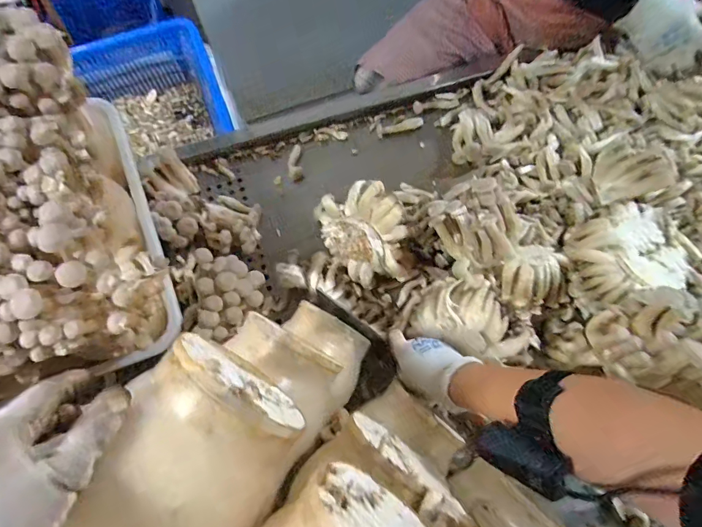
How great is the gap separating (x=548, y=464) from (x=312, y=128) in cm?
68.0

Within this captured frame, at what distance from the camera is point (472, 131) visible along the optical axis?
745 mm

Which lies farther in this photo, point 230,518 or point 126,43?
point 126,43

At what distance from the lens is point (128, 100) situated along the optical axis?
4.003 ft

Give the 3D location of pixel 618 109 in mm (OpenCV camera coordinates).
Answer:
(495, -284, 735)

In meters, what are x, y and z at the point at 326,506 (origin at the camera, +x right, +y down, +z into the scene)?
(-0.014, 0.140, 0.230)

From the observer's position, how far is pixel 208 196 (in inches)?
29.47

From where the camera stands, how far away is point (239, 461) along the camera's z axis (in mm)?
251

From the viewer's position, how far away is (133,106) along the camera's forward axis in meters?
1.214

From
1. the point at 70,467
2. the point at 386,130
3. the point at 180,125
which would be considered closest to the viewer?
the point at 70,467

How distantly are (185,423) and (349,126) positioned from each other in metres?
0.681

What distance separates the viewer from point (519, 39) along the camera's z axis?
816 millimetres

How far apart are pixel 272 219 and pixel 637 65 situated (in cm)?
72.5

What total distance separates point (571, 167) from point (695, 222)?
8.56 inches

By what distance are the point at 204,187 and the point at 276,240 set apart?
0.174 meters

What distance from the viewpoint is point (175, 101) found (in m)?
1.227

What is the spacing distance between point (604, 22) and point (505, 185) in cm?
32.9

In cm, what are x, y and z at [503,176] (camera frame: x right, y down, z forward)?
(28.0, -16.0, 73.2)

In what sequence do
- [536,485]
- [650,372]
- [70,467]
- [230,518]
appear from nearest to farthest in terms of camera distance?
[70,467]
[230,518]
[536,485]
[650,372]

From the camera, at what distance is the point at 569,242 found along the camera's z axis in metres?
0.664

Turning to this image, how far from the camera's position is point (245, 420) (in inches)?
9.90

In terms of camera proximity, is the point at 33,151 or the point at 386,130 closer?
the point at 33,151

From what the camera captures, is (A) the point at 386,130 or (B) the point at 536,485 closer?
(B) the point at 536,485
